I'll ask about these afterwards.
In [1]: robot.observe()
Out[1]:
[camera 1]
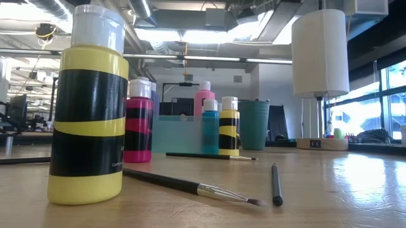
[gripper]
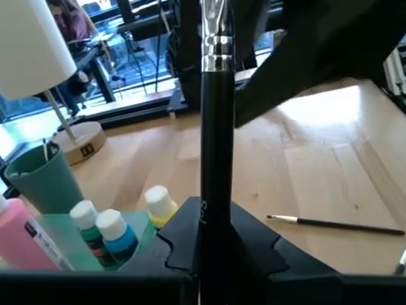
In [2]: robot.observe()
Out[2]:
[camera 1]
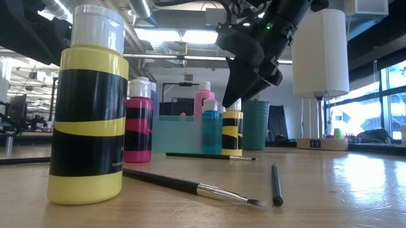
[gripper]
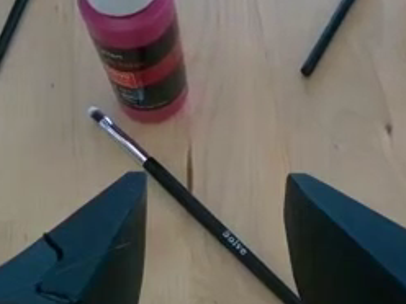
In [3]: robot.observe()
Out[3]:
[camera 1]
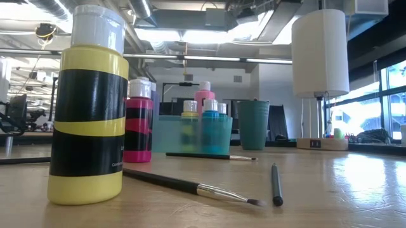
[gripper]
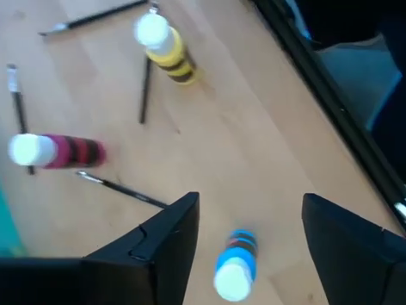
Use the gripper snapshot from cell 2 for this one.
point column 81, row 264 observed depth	0.068m
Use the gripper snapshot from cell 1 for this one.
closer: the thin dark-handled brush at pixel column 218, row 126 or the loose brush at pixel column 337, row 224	the thin dark-handled brush
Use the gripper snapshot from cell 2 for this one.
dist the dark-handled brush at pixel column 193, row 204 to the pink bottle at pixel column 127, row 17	0.086m
